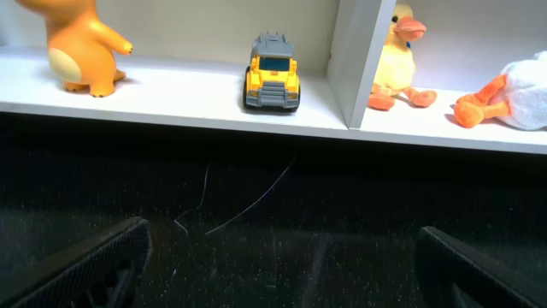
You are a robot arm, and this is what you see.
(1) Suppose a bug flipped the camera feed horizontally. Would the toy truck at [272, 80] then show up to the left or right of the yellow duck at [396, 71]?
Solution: right
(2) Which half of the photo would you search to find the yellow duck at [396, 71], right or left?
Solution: right
